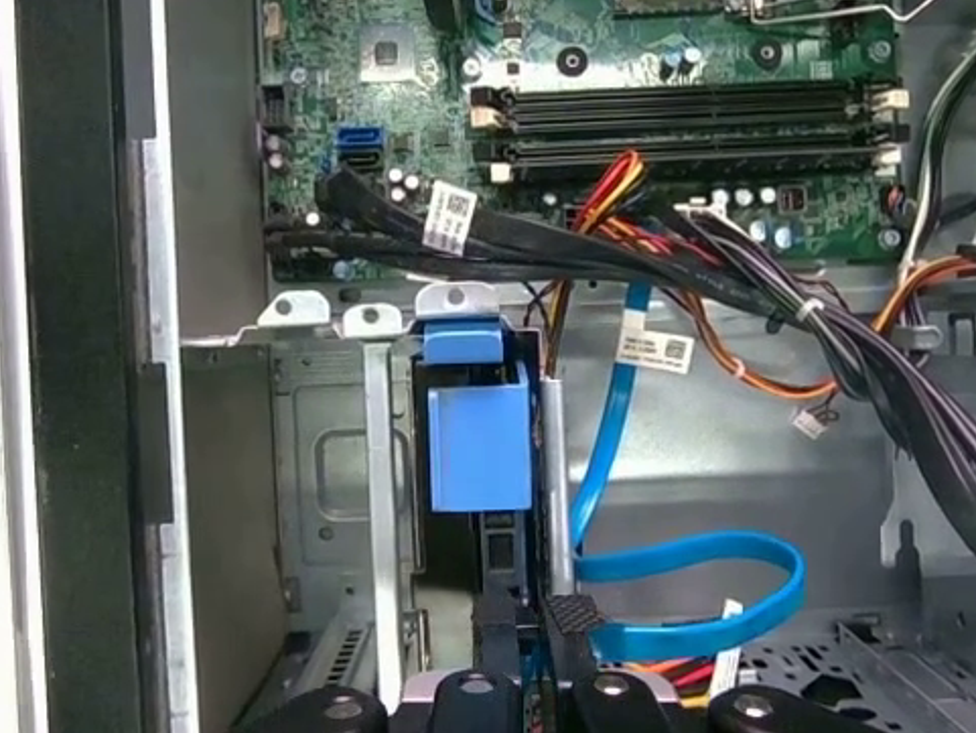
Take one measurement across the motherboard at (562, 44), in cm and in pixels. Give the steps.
True span ~ 24.2 cm
Endpoints: (262, 44), (895, 44)
Span in the image = 895 - 262 = 633 px
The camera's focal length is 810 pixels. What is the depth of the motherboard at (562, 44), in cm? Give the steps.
Distance = focal length * true span / span in the image = 810 * 24.2 / 633 = 31.0 cm
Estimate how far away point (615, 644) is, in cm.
16.2
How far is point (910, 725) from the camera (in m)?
0.248
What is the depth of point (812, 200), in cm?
30.6
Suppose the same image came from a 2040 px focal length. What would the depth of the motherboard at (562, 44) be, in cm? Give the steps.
Distance = focal length * true span / span in the image = 2040 * 24.2 / 633 = 78.0 cm
